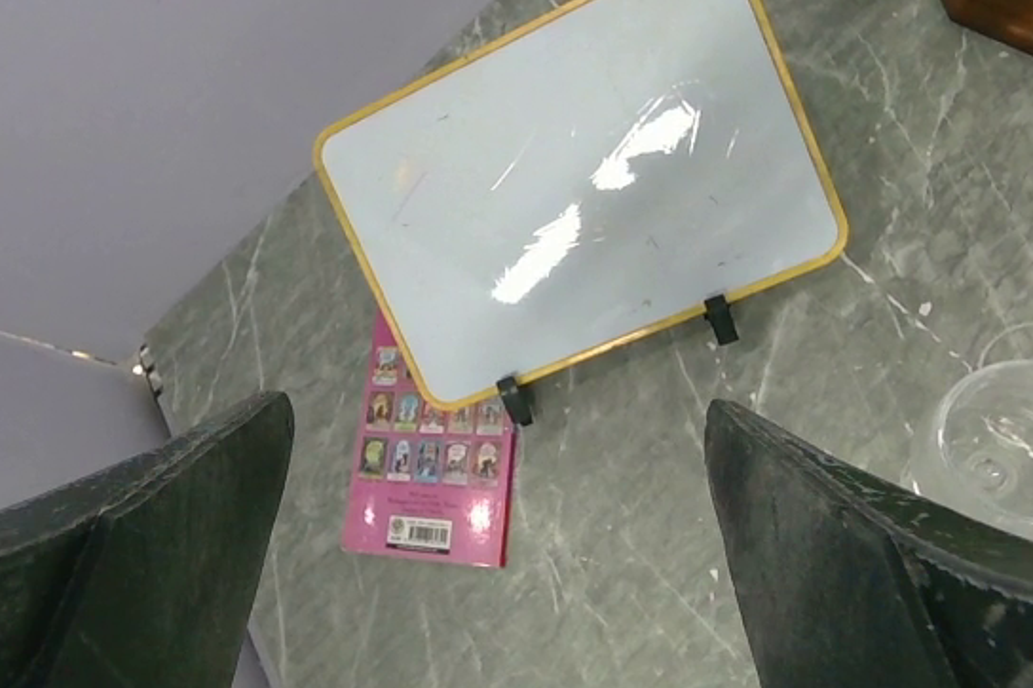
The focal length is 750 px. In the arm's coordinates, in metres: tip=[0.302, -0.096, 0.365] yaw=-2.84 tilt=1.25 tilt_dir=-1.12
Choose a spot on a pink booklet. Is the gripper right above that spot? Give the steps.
Pink booklet: at (431, 468)
Going straight down, the gripper lands at: (747, 536)
Offset right in the image ≈ -0.218 m
Offset up in the image ≈ 0.052 m
Image right, in the arm's axes = (cos(yaw), sin(yaw)) = (cos(-2.84), sin(-2.84)) = (-0.955, -0.297)
Image up, in the arm's axes = (-sin(yaw), cos(yaw)) = (0.297, -0.955)
Move = offset right × image right + offset up × image up = -0.218 × (-0.955, -0.297) + 0.052 × (0.297, -0.955) = (0.224, 0.015) m
Goal = tip + move = (0.302, -0.096) + (0.224, 0.015) = (0.526, -0.081) m
Distance to move = √(0.224² + 0.015²) = 0.225 m
Lined up (within 0.02 m)? 0.225 ≥ 0.02, so no
